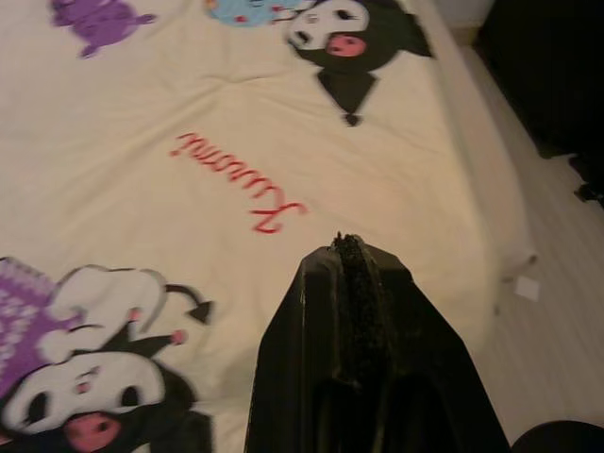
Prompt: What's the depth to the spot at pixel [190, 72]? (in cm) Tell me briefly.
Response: Roughly 42.4 cm from the viewpoint.

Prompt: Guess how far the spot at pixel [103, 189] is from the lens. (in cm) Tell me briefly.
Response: Approximately 35.2 cm.

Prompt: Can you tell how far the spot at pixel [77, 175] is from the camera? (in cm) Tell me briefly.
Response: About 35.9 cm.

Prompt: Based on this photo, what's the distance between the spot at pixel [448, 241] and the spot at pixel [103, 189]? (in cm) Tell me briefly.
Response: approx 31.1 cm

